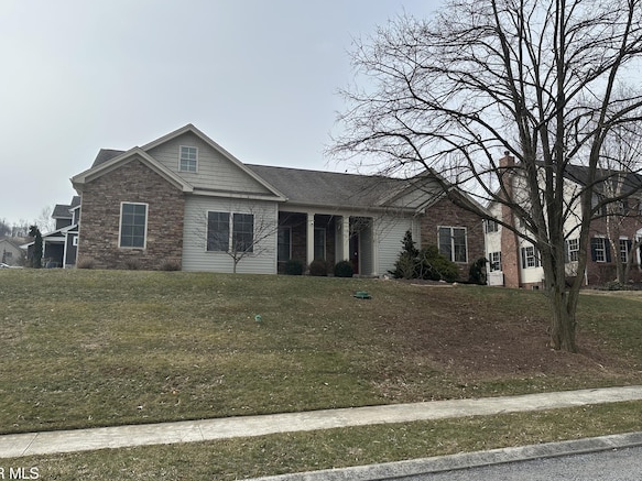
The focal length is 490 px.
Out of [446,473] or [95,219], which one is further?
[95,219]

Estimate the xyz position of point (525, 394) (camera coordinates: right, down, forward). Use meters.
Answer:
(3.76, 2.83, 9.11)

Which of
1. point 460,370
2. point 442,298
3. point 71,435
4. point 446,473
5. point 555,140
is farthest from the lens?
point 442,298

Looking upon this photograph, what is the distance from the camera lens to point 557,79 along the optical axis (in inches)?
488

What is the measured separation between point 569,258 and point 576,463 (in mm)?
25366

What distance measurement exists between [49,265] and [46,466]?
26.6 meters

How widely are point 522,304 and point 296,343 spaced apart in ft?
31.0

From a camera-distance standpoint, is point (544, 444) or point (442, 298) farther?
point (442, 298)

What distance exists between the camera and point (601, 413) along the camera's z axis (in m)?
7.48

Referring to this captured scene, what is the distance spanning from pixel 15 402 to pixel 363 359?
251 inches

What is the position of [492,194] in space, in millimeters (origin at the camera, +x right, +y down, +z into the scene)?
(4373, -1179, 12555)

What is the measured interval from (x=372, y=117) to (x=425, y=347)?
602 centimetres

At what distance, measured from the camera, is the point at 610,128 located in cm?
1191

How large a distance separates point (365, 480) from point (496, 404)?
4.11 meters

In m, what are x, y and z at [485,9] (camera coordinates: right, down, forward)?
(4.28, -6.04, 12.80)

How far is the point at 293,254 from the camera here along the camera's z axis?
23701 mm

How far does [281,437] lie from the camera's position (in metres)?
6.21

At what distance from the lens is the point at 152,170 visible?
64.5ft

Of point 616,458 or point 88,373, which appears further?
point 88,373

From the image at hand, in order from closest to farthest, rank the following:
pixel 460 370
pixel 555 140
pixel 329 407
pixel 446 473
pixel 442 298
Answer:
pixel 446 473 < pixel 329 407 < pixel 460 370 < pixel 555 140 < pixel 442 298

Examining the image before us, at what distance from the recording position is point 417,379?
9.81 m

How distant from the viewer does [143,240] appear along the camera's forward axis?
19.2 meters

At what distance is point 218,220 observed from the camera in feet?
67.8
